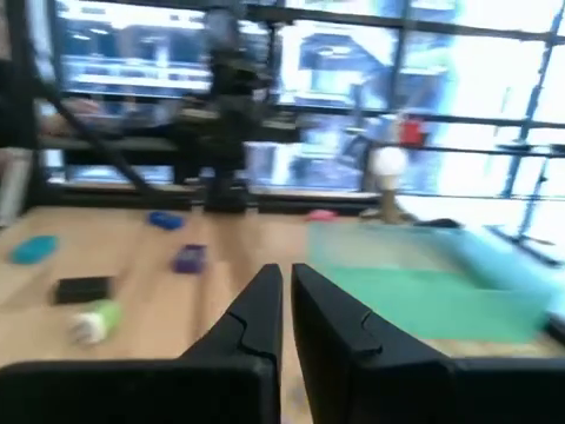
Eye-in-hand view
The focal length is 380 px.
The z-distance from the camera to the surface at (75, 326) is 35 cm.
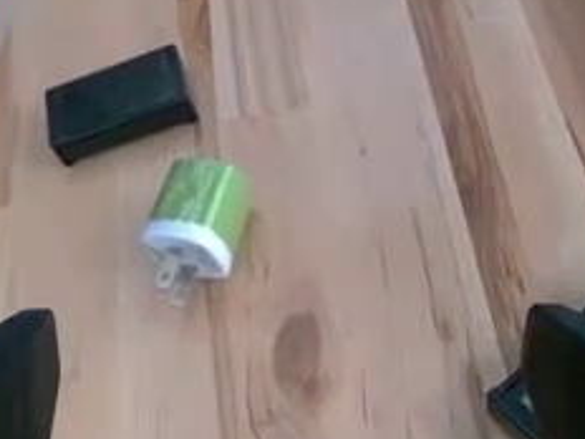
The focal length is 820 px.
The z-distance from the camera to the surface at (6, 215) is 34 cm.
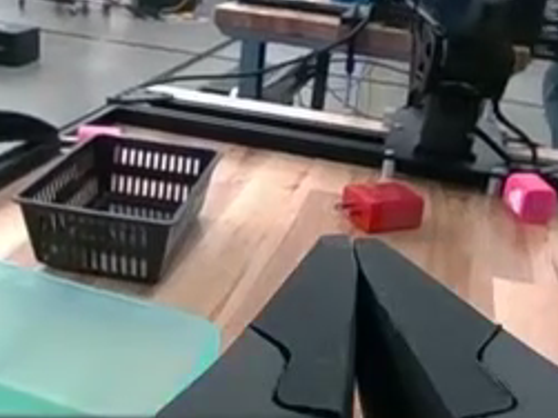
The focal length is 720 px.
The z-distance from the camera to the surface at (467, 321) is 8 cm.
